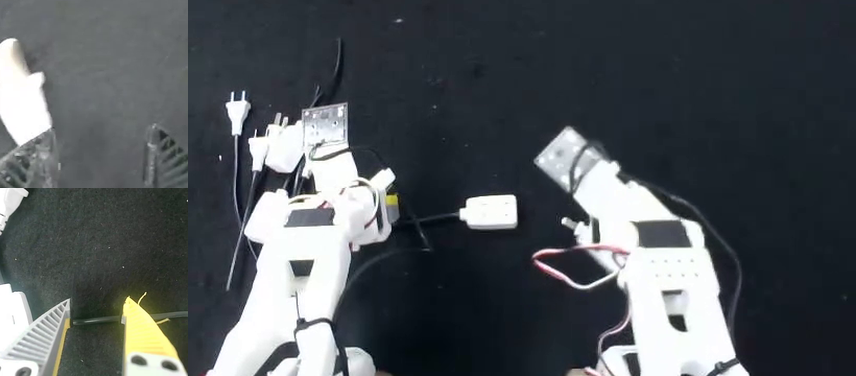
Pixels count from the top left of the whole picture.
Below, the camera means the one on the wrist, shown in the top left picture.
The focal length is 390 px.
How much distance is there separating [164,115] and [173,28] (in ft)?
0.122

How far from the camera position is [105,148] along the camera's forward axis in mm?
162

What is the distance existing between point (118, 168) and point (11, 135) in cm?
4.7

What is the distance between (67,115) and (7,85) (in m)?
0.029

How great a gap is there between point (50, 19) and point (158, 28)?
0.045 m

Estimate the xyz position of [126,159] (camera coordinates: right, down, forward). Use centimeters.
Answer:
(1.4, 2.8, 16.6)

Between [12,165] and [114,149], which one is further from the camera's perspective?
[114,149]

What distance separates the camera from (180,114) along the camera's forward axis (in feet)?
0.559

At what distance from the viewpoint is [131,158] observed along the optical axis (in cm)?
16.6

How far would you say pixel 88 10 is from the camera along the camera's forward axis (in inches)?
6.02

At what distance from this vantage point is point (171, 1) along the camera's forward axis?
0.162m

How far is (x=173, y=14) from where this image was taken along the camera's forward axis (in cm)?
16.3

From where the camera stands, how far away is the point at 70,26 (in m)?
0.152

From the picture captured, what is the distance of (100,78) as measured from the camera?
158 mm

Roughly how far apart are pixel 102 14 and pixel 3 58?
0.141 ft

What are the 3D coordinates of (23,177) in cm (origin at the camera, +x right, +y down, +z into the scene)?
(-1.9, 2.3, 10.8)

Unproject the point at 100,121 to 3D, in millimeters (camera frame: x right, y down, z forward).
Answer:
(3, 11, 160)

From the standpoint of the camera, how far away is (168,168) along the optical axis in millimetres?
106

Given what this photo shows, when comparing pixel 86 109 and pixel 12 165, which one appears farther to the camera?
pixel 86 109
